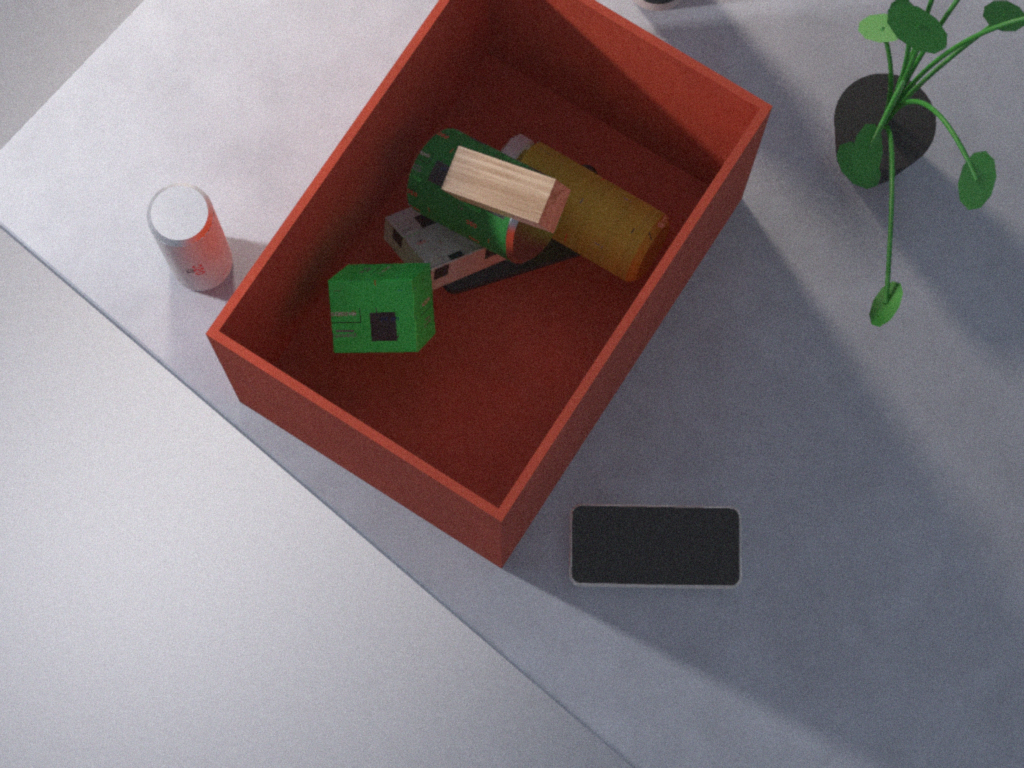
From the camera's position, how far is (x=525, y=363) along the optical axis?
1845 mm

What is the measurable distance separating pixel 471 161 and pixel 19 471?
1.210 meters

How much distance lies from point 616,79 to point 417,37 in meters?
0.191

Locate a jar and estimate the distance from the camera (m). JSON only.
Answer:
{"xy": [598, 213], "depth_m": 1.780}

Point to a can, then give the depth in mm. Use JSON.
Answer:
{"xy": [190, 236], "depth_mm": 1733}

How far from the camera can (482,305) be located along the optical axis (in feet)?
6.091

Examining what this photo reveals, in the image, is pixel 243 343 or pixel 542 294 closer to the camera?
pixel 243 343

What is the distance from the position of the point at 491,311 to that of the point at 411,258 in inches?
3.74

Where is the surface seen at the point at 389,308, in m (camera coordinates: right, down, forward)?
(-0.096, -0.059, 1.730)

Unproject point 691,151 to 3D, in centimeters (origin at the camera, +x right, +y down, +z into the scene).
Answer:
(14.9, -19.4, 183.4)

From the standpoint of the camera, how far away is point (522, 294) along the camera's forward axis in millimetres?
1859

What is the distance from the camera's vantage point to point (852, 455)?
1.830m

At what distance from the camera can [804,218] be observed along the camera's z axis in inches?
73.98

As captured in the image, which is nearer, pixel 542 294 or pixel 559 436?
pixel 559 436

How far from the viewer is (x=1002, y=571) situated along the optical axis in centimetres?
180.8

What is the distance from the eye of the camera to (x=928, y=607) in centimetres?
180.0

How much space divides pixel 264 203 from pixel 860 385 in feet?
1.732

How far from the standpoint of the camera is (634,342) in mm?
1739

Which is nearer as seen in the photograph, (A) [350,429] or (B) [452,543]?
(A) [350,429]
